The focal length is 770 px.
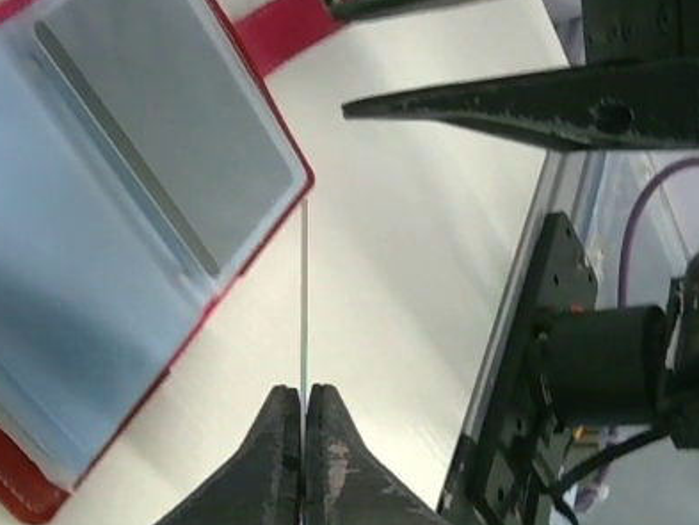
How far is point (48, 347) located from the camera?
18.3 centimetres

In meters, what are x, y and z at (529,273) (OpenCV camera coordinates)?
(0.099, 0.006, 0.433)

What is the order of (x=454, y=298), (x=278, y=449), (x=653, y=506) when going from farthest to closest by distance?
(x=653, y=506) → (x=454, y=298) → (x=278, y=449)

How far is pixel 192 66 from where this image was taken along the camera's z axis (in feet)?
0.762

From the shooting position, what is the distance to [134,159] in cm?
21.1

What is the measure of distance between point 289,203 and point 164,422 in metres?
0.086

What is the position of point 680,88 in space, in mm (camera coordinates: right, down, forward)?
(73, -38, 176)

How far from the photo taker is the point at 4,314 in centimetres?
17.5

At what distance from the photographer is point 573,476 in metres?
0.397

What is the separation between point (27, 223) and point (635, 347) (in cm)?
29.0

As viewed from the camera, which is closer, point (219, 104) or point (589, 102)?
point (589, 102)

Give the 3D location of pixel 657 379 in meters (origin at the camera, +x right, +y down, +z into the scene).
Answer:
(0.144, 0.055, 0.364)

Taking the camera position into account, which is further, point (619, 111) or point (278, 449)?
point (619, 111)

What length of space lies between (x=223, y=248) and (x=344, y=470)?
0.145 m

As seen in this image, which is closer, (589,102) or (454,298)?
(589,102)

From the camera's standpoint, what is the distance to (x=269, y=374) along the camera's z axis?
0.258 m

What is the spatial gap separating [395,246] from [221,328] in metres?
0.112

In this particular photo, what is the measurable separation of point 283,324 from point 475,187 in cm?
17.1

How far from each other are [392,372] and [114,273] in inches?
5.73

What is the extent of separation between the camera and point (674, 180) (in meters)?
0.679

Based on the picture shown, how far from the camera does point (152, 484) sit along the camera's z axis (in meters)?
0.212

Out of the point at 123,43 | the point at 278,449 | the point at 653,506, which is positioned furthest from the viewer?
the point at 653,506

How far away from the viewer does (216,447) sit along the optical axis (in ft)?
0.767
